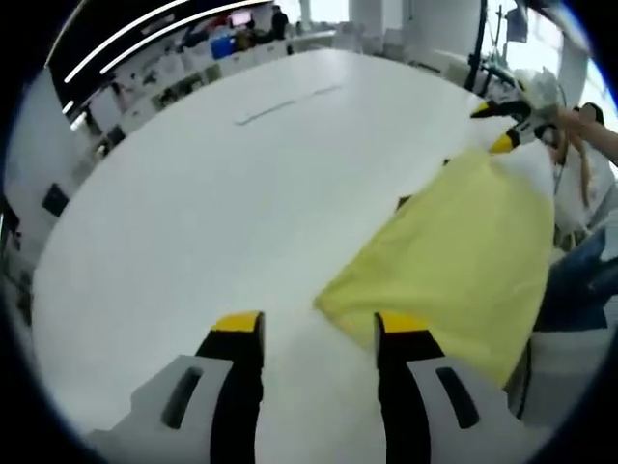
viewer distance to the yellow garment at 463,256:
17.2 cm.
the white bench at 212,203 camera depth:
24.3 cm.
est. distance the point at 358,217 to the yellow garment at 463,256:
12.3 cm.
